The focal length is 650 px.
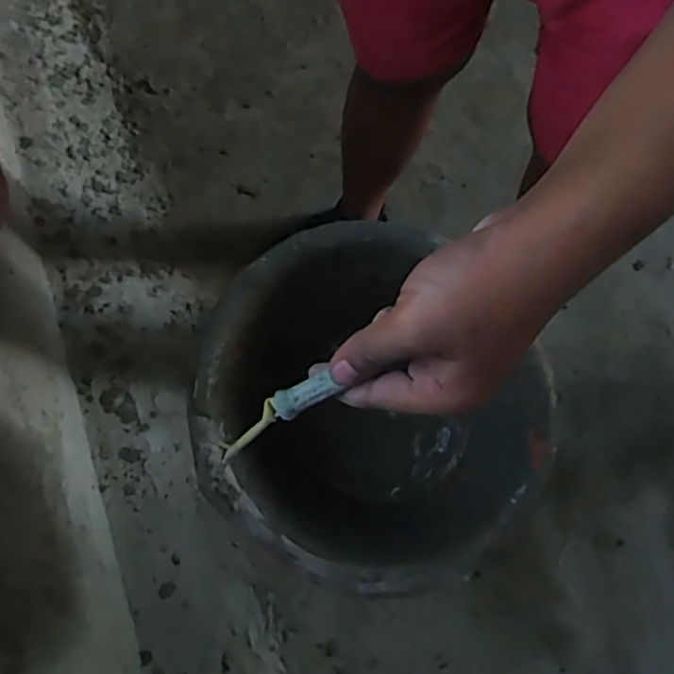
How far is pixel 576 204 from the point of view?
0.267 m

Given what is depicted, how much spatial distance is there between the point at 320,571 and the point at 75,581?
0.468 metres

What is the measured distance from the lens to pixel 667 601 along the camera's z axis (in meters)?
1.043

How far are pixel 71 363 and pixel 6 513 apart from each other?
401 millimetres

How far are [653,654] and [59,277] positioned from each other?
1.151 m

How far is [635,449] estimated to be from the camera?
1104 mm

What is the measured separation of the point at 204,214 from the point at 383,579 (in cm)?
88.3

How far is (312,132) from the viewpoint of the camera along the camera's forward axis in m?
1.264

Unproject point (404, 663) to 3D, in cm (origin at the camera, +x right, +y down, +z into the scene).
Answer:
(10.7, 51.9, 103.1)

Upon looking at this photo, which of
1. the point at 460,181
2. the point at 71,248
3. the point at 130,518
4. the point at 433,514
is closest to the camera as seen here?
the point at 433,514

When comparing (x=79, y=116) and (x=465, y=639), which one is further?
(x=79, y=116)

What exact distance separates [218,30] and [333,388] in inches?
46.88

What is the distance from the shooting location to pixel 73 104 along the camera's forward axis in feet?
4.015

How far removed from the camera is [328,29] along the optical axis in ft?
4.312

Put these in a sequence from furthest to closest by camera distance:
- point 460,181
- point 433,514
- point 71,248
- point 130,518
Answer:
point 460,181
point 71,248
point 130,518
point 433,514

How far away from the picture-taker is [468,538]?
1.597 ft

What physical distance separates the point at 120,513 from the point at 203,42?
35.77 inches

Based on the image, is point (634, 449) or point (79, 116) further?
point (79, 116)

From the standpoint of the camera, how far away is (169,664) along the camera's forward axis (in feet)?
3.143

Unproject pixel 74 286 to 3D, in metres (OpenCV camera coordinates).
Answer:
(-0.451, -0.087, 1.112)

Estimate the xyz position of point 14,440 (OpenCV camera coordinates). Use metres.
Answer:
(-0.385, 0.124, 0.774)

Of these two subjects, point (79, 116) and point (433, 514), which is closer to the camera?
point (433, 514)

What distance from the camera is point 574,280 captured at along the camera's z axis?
28.5cm
